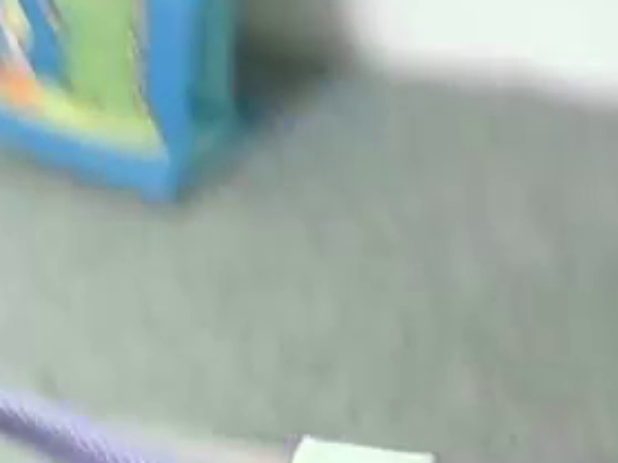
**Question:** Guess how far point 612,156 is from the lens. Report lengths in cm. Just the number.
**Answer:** 48.4

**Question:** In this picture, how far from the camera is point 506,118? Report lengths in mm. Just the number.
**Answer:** 530

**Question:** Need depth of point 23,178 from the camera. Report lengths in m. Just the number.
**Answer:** 0.613

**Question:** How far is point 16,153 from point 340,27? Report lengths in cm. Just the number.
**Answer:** 21.0

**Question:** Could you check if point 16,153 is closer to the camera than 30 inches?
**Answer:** Yes.

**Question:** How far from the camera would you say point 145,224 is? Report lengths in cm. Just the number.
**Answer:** 54.5

